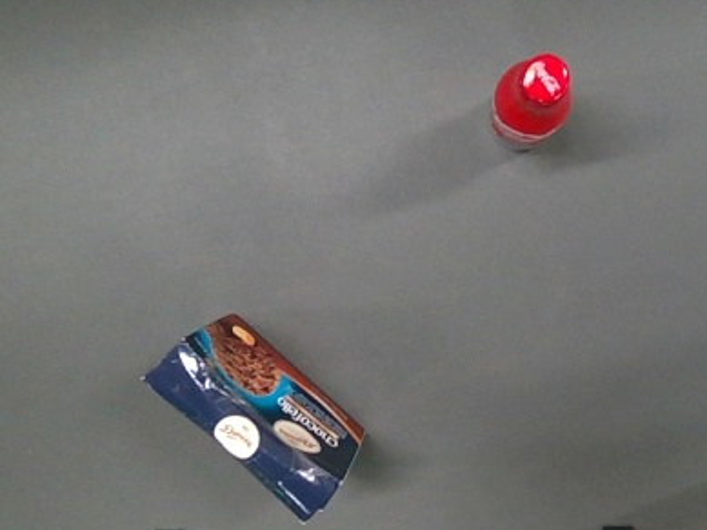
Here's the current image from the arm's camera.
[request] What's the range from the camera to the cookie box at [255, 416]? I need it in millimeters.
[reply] Maybe 487 millimeters.
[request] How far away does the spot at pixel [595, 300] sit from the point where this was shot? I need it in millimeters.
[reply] About 553 millimeters from the camera.
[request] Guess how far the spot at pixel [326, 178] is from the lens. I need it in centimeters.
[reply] Approximately 57.0 centimeters.
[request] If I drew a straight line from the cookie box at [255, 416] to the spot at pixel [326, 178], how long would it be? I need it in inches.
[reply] They're about 7.7 inches apart.
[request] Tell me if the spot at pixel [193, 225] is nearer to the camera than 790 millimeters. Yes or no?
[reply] yes
